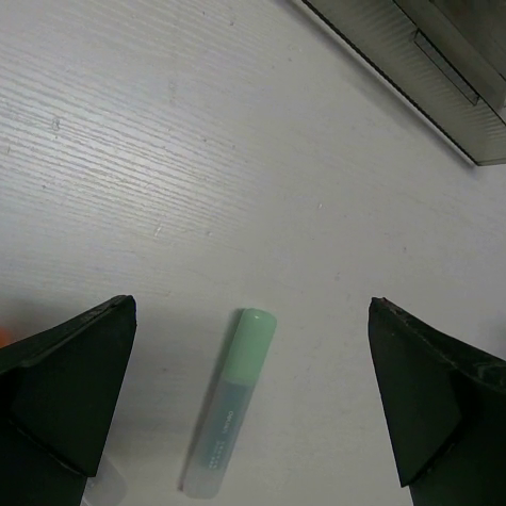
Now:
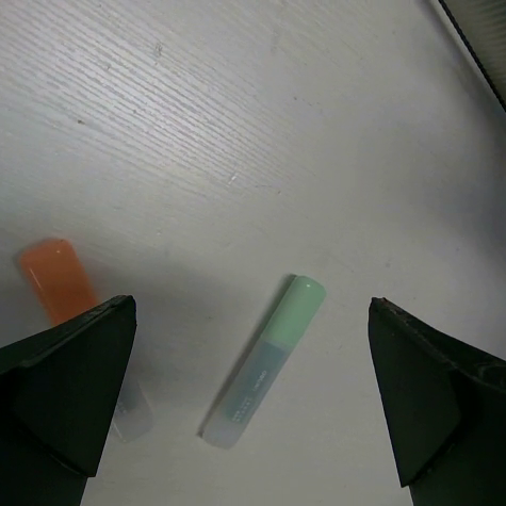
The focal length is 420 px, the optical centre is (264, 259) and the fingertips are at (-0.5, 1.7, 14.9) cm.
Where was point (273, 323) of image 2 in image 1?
[230, 361]
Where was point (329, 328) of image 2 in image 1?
[291, 353]
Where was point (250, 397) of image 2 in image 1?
[222, 441]
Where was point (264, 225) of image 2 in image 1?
[201, 267]
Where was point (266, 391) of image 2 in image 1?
[238, 431]
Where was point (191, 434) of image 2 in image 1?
[171, 489]
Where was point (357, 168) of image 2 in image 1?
[283, 193]
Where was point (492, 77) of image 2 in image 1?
[400, 85]
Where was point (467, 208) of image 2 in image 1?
[403, 207]
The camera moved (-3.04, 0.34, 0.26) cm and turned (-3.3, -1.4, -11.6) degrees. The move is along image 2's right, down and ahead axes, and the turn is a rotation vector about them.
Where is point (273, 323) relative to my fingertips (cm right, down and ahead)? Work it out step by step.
In image 1: (230, 361)
Lens distortion: small
Without the rotation = (230, 361) rotated by (3.3, 1.4, 11.6) degrees = (223, 328)
Shift in x = 223 - 273 = -50 px
Pixels from centre = 223 - 264 = -41 px
Depth = (focal length × move right - pixels from centre × move ahead) / shift = (420 × (-3.04) - (-41) × 0.26) / (-50) = (-1276.8 - (-10.66)) / (-50) = -1266.14 / (-50) = 25.3 cm
Right of the camera = (x - centre x) × depth / focal length = (273 - 264) × 25.3 / 420 = 0.5 cm
Down from the camera = (y - centre y) × depth / focal length = (323 - 259) × 25.3 / 420 = 3.9 cm
From the fingertips = (right, down, depth) - fingertips = (0.5, 3.9, 25.3) - (-0.5, 1.7, 14.9) = (1.0, 2.2, 10.4) cm
If I closed now, would that point be between the fingertips? no
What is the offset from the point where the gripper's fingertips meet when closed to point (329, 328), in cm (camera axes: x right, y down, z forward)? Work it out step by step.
In image 1: (291, 353)
Lens distortion: small
Without the rotation = (291, 353) rotated by (3.3, 1.4, 11.6) degrees = (284, 333)
Shift in x = 284 - 329 = -45 px
Pixels from centre = 284 - 264 = 20 px
Depth = (focal length × move right - pixels from centre × move ahead) / shift = (420 × (-3.04) - 20 × 0.26) / (-45) = (-1276.8 - 5.2) / (-45) = -1282 / (-45) = 28.5 cm
Right of the camera = (x - centre x) × depth / focal length = (329 - 264) × 28.5 / 420 = 4.4 cm
Down from the camera = (y - centre y) × depth / focal length = (328 - 259) × 28.5 / 420 = 4.7 cm
From the fingertips = (right, down, depth) - fingertips = (4.4, 4.7, 28.5) - (-0.5, 1.7, 14.9) = (4.9, 3.0, 13.6) cm
If I closed now, would that point be between the fingertips? no
